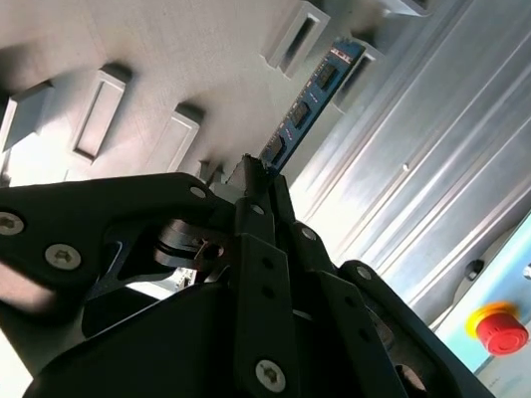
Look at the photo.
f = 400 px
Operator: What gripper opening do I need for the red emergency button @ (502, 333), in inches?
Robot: About 1.0 inches.
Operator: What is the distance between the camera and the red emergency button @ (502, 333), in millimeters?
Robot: About 259 millimeters.
